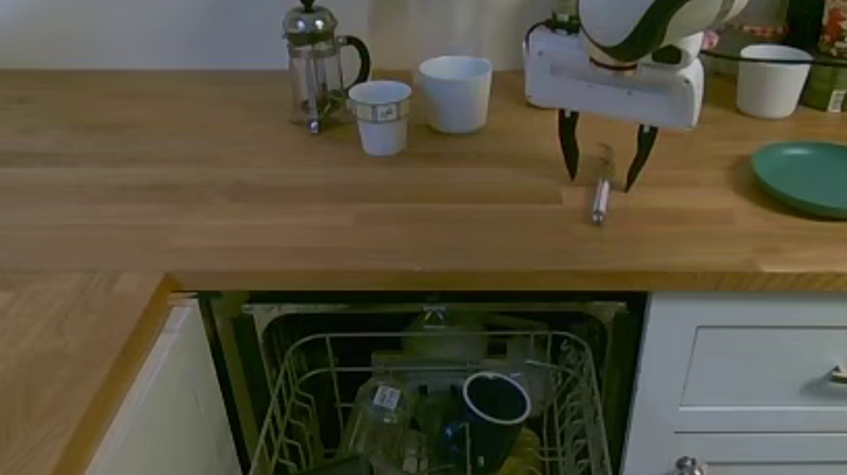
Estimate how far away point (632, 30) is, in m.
0.71
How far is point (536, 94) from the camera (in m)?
0.96
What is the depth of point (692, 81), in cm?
86.9
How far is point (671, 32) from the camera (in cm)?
73.1
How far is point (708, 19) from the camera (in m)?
0.76
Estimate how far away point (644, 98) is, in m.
0.91
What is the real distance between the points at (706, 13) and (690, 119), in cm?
16.6
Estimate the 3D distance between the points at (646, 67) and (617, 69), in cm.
3.1
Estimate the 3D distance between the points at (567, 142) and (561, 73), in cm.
8.8
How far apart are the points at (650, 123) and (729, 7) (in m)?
0.18
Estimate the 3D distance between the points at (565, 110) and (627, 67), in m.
0.10
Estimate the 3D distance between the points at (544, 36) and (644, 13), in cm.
24.0
